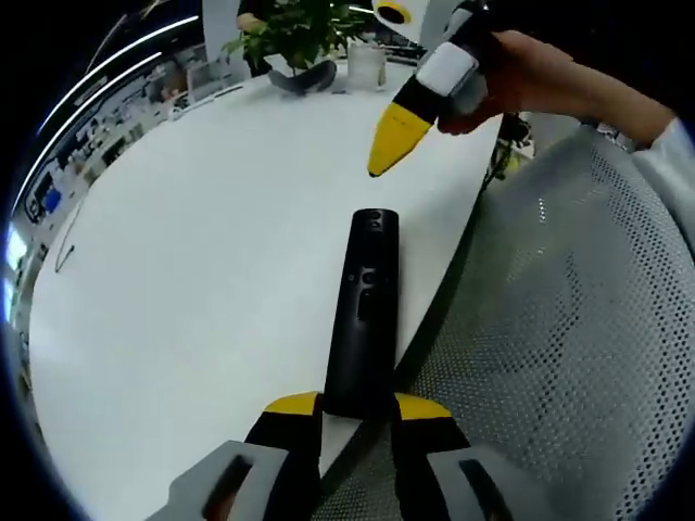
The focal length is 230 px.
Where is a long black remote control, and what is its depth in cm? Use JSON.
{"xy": [358, 391], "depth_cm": 10.5}
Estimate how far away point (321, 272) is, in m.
0.17
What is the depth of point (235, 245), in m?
0.18
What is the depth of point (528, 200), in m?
0.15
